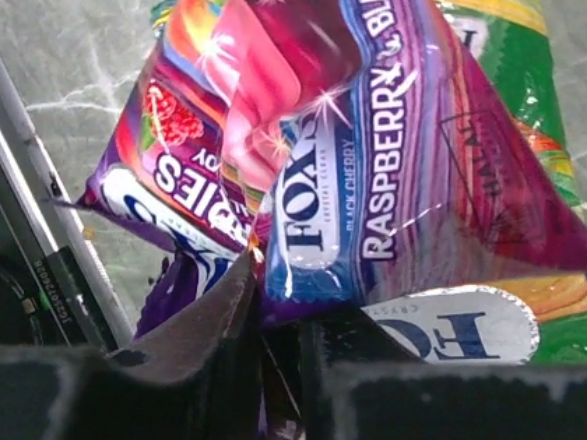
How far is point 153,38 from where the picture was taken? 21.1 centimeters
How far is point 454,62 from me, looking through this camera? 10.1 centimeters
Give me the depth of point 467,263. 10.3 centimeters
In this picture, how far from the camera is point 125,309? 26.3 centimeters
Distance of point 577,321 from the lens? 14.6 centimeters
Report the depth value at point 278,108. 10.6 centimeters
How far does the camera sit from point 263,118? 10.9 centimeters
What is the direct line distance between point 577,321 and point 278,108? 10.2 centimeters
